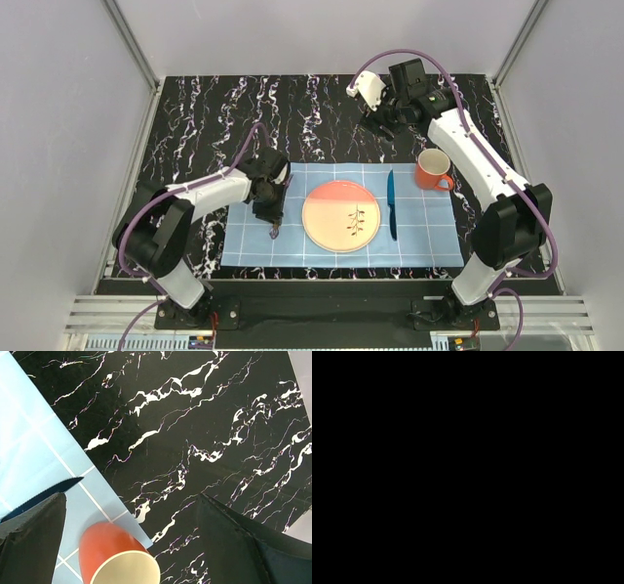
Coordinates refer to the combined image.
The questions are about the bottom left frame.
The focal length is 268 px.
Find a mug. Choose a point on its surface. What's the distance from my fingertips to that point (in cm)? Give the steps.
Where the fingertips would meet: at (129, 499), depth ~ 14.9 cm
Mug: at (120, 577), depth ~ 32.9 cm
Forward = object depth - fingertip depth = 32.9 - 14.9 = 18.0 cm
Right of the fingertips ~ -1.4 cm
Down from the fingertips ~ 12.1 cm
Straight-line distance = sqrt(forward**2 + right**2 + down**2) = sqrt(18.0**2 + (-1.4)**2 + 12.1**2) = 21.7 cm
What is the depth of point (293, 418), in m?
0.47
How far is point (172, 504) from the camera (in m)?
0.41
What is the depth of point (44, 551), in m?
0.11
